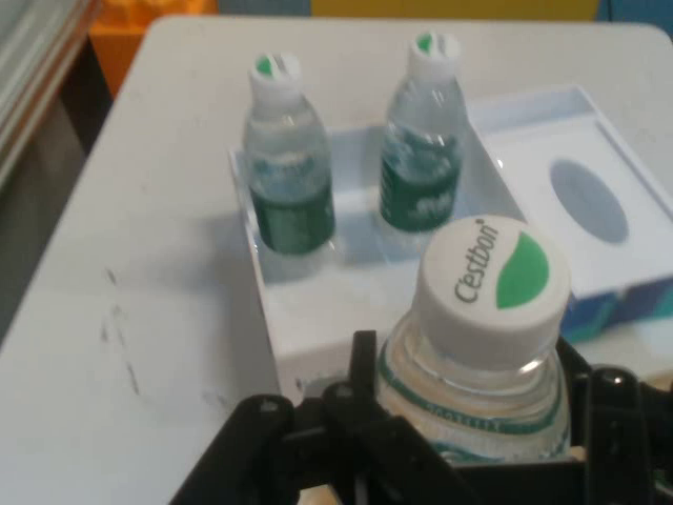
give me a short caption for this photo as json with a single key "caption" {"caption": "a gripper holding a water bottle near a white box with two more bottles"}
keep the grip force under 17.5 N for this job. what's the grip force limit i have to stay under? 17.5 N
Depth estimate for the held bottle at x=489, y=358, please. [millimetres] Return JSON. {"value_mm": 141}
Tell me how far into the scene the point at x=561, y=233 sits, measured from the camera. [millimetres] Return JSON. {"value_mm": 436}
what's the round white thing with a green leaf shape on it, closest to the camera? a bottle cap
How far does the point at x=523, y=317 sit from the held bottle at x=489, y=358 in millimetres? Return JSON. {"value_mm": 12}
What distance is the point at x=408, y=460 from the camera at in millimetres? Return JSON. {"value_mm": 103}
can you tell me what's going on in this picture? a black gripper is holding a clear water bottle with a white cap over a white table. two more bottles with green labels stand in an open white box behind it. there's also a white piece with an oval on it to the right of the box.
